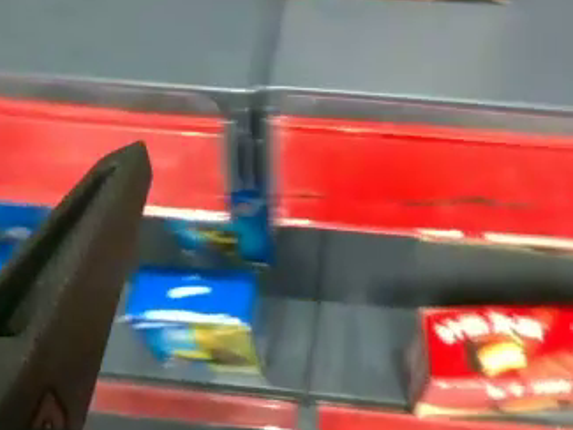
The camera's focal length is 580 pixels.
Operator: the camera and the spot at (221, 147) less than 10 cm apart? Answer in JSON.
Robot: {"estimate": false}
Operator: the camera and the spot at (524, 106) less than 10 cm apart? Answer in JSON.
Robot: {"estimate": false}
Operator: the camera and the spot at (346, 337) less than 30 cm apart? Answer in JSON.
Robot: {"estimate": false}
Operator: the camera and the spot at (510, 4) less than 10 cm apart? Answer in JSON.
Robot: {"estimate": false}
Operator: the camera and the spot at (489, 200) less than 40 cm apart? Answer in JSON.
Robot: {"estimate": true}
